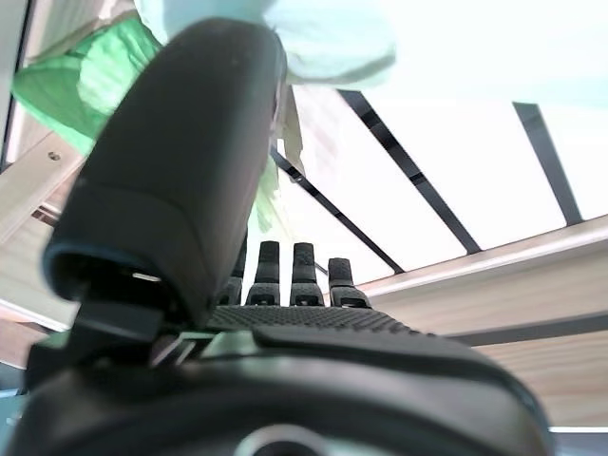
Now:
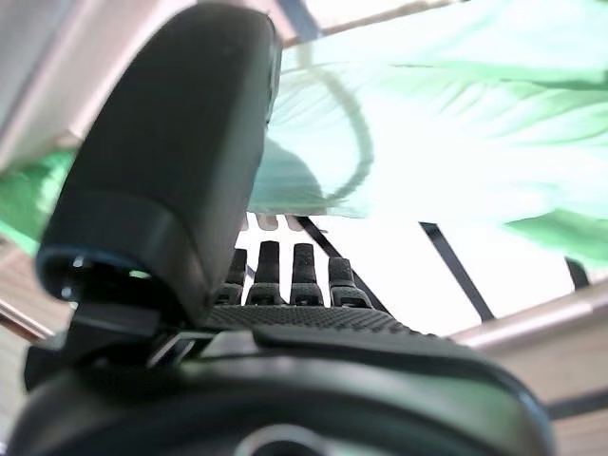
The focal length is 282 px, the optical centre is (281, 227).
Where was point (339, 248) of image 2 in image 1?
[405, 145]
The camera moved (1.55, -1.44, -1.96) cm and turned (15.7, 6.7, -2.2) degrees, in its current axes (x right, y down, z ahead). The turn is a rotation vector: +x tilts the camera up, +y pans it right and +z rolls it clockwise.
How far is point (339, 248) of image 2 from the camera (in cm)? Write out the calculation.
In image 1: (405, 145)
Lens distortion: small
Without the rotation = (405, 145) rotated by (-15.7, -6.7, 2.2) degrees = (365, 230)
Parallax in x = 365 - 339 = 26 px
Pixels from centre = 365 - 281 = 84 px
Depth = (focal length * move right - pixels from centre * move ahead) / parallax = (282 * 1.55 - 84 * (-1.96)) / 26 = (437.1 - (-164.64)) / 26 = 601.74 / 26 = 23.1 cm
